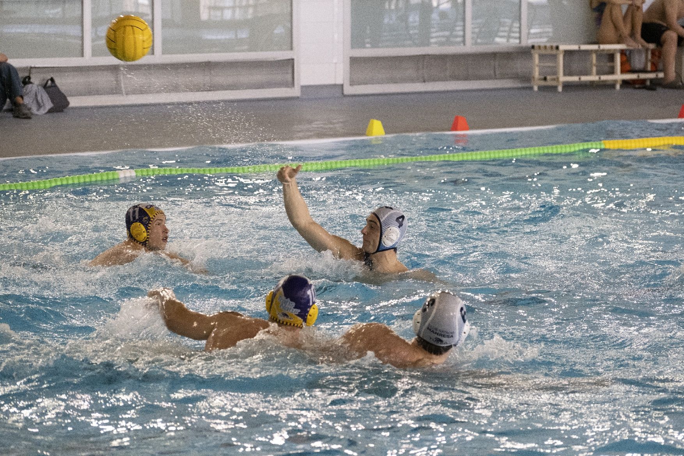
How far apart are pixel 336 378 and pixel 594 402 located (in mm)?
1029

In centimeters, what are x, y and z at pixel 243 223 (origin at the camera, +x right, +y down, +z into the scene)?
(-75, -3, 1292)

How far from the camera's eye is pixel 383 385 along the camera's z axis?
22.0 ft

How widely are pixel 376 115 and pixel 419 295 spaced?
555 inches

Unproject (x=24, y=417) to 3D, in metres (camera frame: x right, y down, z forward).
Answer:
(-1.18, 0.70, 6.32)

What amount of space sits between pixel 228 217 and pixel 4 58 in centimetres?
961

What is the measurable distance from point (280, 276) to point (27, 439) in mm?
4298

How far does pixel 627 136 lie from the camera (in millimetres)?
19734

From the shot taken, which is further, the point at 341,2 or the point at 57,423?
the point at 341,2

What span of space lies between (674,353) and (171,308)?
2.31 metres

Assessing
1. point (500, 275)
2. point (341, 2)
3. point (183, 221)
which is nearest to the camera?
point (500, 275)

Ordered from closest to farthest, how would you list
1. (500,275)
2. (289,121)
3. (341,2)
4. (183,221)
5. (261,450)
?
(261,450) → (500,275) → (183,221) → (289,121) → (341,2)

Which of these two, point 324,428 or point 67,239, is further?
point 67,239

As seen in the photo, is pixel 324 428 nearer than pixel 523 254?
Yes

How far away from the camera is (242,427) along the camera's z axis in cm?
621

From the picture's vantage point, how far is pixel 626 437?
610cm

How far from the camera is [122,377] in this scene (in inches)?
272

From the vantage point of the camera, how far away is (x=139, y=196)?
14.8 meters

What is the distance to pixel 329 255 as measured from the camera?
9836 mm

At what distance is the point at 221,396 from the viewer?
6699 millimetres

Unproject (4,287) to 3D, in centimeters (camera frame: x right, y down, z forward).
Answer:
(-188, 33, 953)

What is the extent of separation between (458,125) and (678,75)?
1023 centimetres

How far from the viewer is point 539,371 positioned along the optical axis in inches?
293
